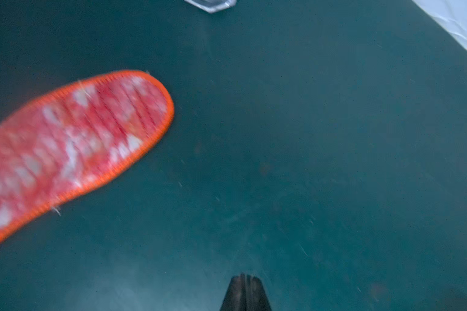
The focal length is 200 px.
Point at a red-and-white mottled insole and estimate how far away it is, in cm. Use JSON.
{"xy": [79, 134], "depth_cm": 15.7}
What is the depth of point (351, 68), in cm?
21.5
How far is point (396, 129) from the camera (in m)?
0.219
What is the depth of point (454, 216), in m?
0.224
